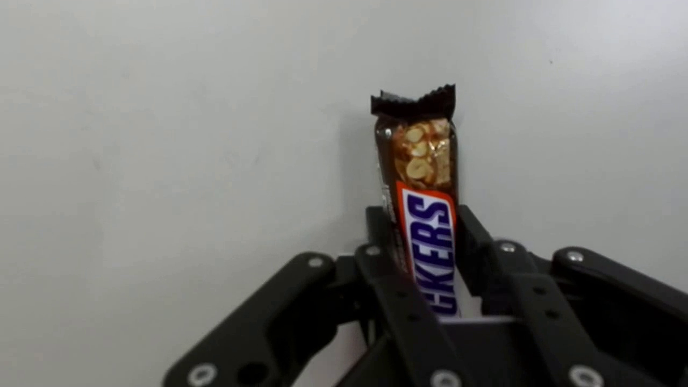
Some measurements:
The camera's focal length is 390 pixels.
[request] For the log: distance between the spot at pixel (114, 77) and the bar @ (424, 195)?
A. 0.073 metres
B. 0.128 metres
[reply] B.
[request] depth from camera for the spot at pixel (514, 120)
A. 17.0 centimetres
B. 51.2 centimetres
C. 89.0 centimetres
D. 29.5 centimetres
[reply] A.
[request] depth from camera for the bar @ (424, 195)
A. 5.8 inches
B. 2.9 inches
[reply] A.
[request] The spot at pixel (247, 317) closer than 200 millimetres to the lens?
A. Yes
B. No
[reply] A.
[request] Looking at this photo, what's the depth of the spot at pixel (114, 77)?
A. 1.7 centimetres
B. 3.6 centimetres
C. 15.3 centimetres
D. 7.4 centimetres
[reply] C.
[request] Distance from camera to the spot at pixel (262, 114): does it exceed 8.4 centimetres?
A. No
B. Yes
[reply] B.
